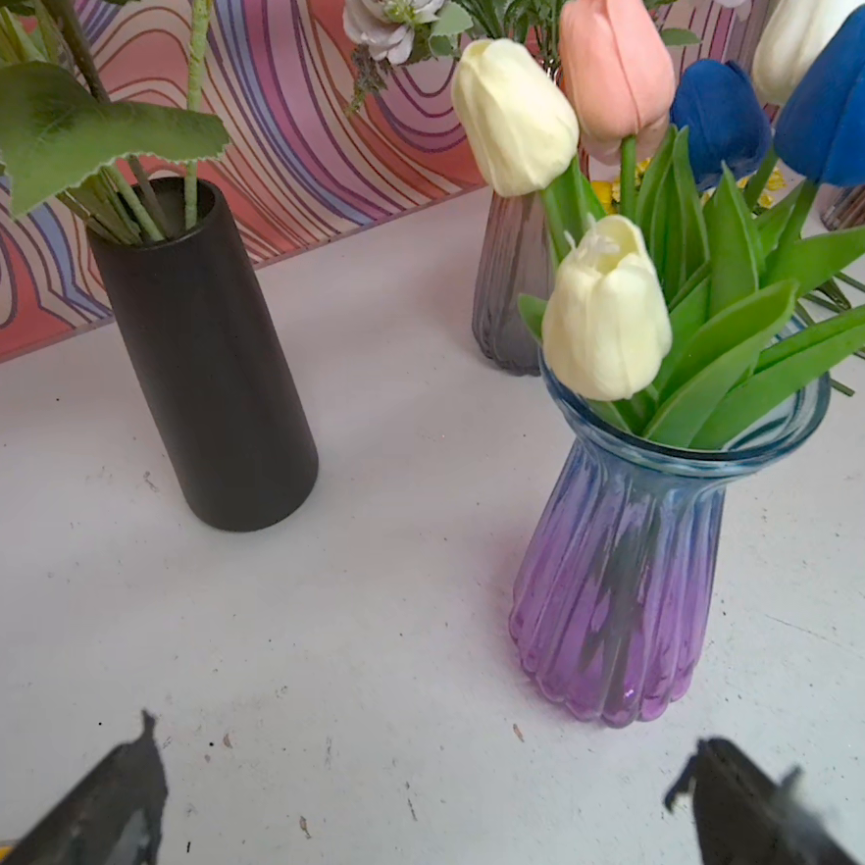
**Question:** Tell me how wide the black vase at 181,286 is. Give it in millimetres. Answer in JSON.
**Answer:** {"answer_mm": 81}

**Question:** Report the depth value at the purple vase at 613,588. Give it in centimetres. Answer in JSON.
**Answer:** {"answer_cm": 29.1}

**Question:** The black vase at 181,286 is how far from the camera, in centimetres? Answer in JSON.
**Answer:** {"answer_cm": 33.3}

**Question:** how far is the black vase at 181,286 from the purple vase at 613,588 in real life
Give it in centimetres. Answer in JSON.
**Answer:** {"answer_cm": 24.9}

